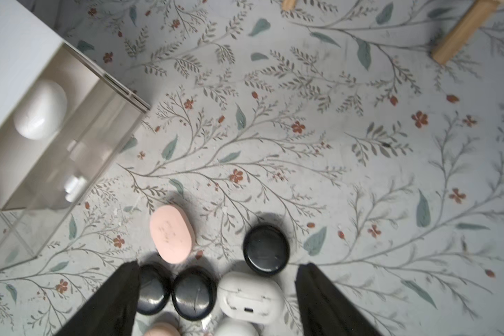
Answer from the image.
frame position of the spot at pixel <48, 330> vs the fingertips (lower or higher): lower
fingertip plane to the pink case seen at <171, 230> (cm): 12.4
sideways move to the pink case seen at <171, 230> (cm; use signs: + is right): -5.4
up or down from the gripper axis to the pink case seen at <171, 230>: down
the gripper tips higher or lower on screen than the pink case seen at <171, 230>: lower
